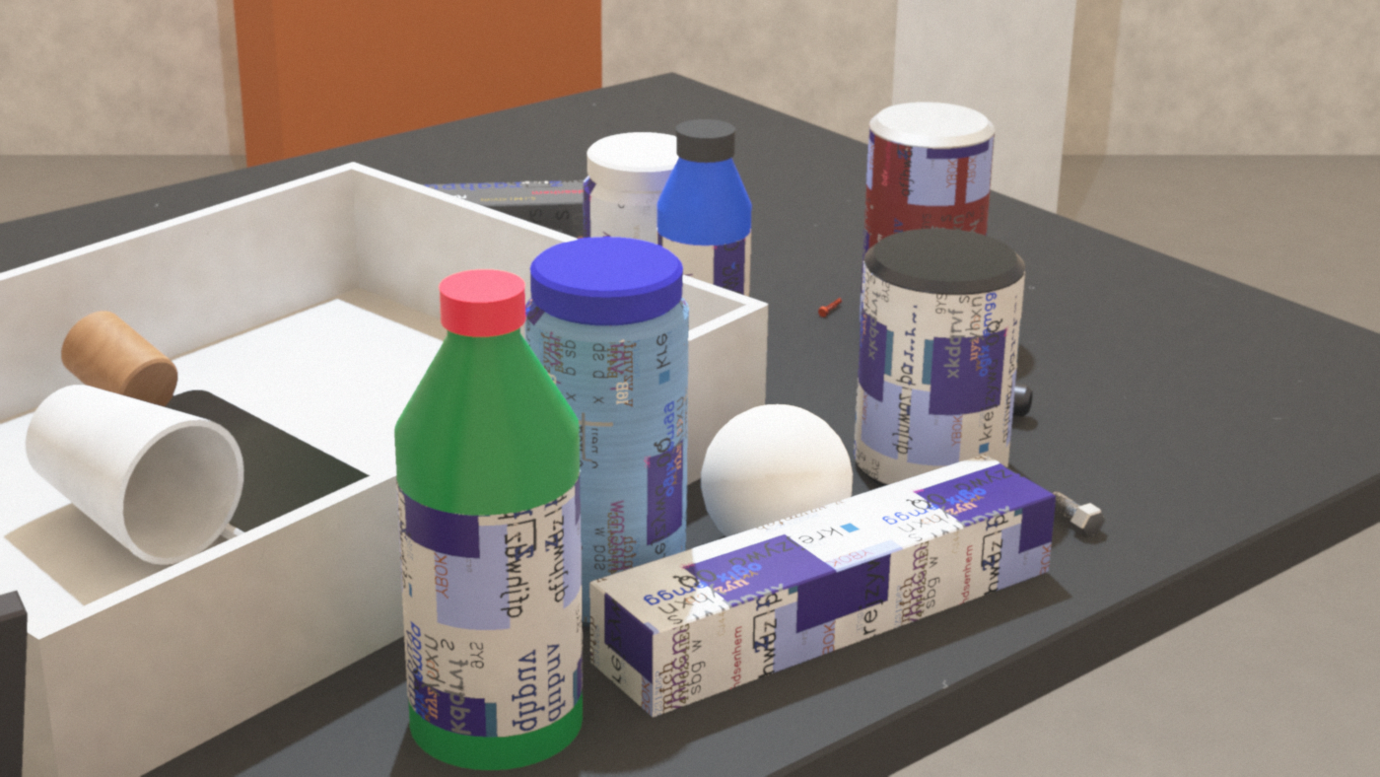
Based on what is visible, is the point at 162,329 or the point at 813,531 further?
the point at 162,329

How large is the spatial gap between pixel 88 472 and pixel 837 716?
1.104ft

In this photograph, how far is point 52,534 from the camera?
925mm

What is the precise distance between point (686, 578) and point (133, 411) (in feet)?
0.846

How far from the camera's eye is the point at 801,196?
4.404ft

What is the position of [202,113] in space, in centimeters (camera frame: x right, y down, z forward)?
(-99.7, -56.1, 423.8)

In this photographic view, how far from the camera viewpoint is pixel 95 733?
74.7 cm

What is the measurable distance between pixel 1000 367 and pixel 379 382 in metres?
0.327

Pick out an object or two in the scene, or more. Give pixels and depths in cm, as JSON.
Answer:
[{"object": "cylinder", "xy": [118, 360], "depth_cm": 99.3}, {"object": "bolt", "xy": [1080, 515], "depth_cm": 93.8}]

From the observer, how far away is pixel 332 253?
1.165 m

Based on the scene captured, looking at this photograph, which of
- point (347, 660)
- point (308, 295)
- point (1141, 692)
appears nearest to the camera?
point (347, 660)

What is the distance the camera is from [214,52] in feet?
13.727

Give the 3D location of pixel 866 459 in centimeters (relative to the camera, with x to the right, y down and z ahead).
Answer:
(8.4, 3.4, 98.2)

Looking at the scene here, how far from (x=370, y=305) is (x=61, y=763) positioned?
0.465 metres

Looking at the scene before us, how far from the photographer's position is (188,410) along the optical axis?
1.022 metres

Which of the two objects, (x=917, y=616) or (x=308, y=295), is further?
(x=308, y=295)

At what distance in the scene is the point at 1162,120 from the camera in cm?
432.0

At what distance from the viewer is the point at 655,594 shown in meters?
0.816
